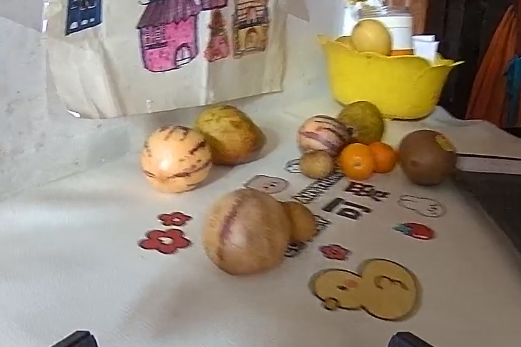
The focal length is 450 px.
To bring the yellow bowl at (384, 81) to the horizontal middle of the image, push it to the left.
If the pear-like fruit at (229, 133) were picked up and set down at the yellow bowl at (384, 81), it would have traveled across the image to the right.
toward the large brown striped melon, the camera-relative depth direction for the pear-like fruit at (229, 133): closer
Sliding the pear-like fruit at (229, 133) over to the small brown fruit at (301, 221) would move it in the image in this vertical direction: down.
Camera depth of the yellow bowl at (384, 81) relative to the pear-like fruit at (229, 133): farther.
Taking the yellow bowl at (384, 81) as reference, the small brown fruit at (301, 221) appears on the left side in the photo.
the on-screen vertical direction for getting the large brown striped melon to the pear-like fruit at (229, 133) is up
